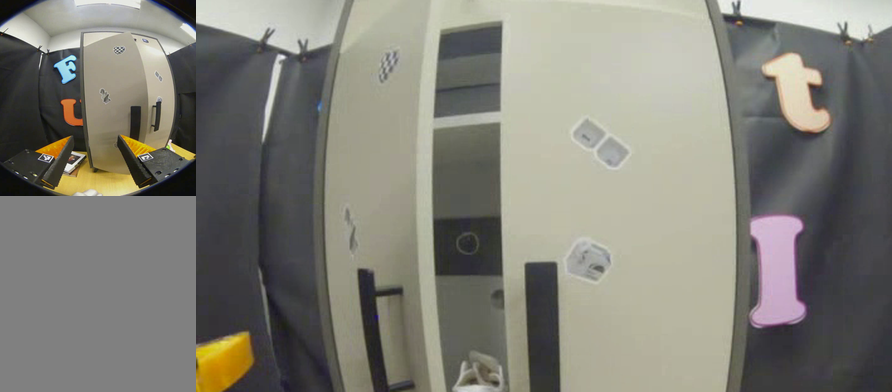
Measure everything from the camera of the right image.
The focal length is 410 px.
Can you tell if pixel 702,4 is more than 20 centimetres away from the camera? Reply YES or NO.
YES
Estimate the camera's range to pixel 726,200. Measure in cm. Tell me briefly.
41.1 centimetres.
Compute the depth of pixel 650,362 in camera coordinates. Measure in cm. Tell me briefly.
Close to 37.8 centimetres.
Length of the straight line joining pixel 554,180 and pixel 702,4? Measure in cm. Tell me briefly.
Roughly 36.6 centimetres.
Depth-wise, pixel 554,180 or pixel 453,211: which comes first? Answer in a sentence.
The closer one is pixel 554,180.
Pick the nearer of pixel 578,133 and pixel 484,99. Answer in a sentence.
Pixel 578,133 is in front.
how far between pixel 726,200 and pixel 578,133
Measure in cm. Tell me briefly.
Estimated: 18.0 centimetres.
